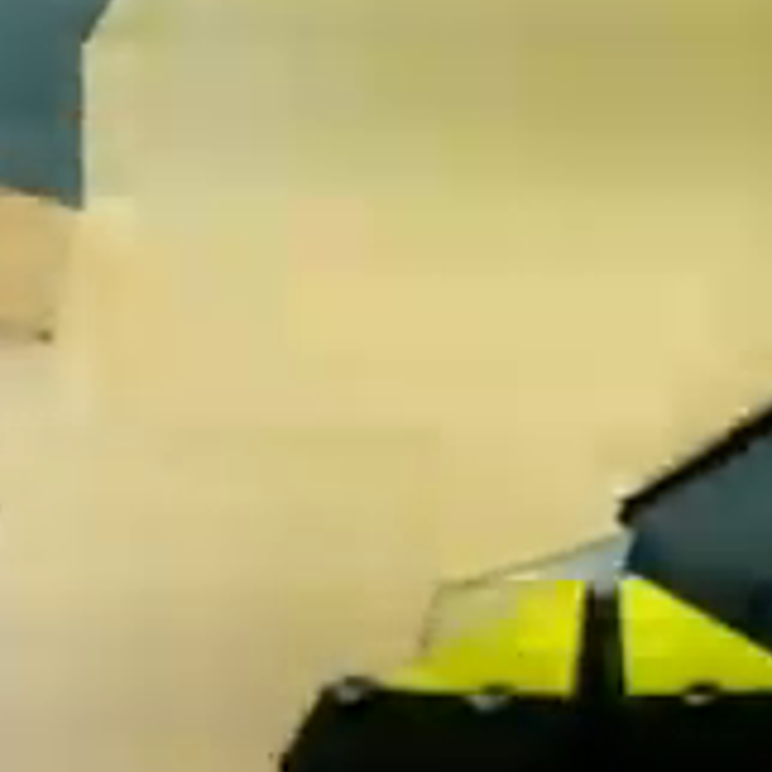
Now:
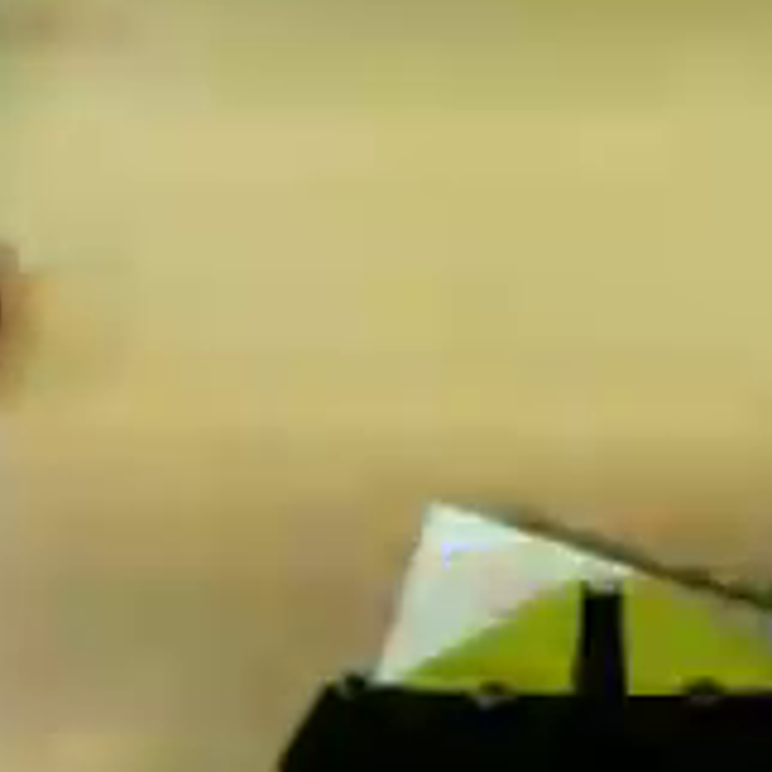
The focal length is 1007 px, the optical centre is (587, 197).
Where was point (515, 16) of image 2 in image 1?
[517, 14]
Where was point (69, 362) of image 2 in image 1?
[167, 314]
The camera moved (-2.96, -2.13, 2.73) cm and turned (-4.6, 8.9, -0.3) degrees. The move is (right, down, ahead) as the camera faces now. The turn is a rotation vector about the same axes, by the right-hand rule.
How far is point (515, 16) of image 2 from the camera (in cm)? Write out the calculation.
Match in image 1: (517, 14)
Lens distortion: small
Without the rotation = (517, 14) rotated by (4.6, -8.9, 0.3) degrees = (355, -77)
Shift in x = 355 − 515 = -160 px
Pixels from centre = 355 − 587 = -232 px
Depth = (focal length × move right − pixels from centre × move ahead) ÷ shift = (1007 × (-2.96) − (-232) × 2.73) ÷ (-160) = (-2980.72 − (-633.36)) ÷ (-160) = -2347.36 ÷ (-160) = 14.7 cm
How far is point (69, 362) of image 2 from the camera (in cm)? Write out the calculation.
Match in image 1: (167, 314)
Lens distortion: too large to triangulate
Depth by eye ≈ 16.7 cm
